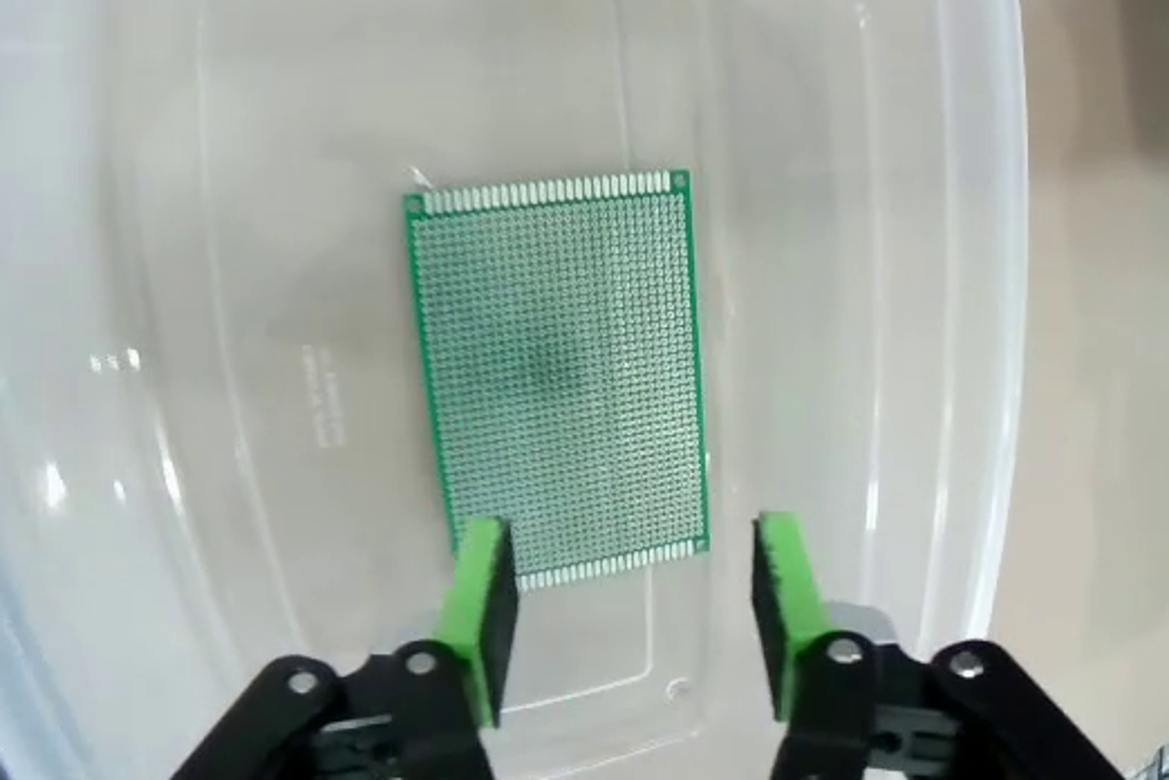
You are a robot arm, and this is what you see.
> width of the thin green perforated circuit board at (556, 299)? Answer in cm. Leave out the unit.
7.8
> Could you estimate how far the thin green perforated circuit board at (556, 299) is from the camera? Answer in cm. Leave out the unit.
21.9
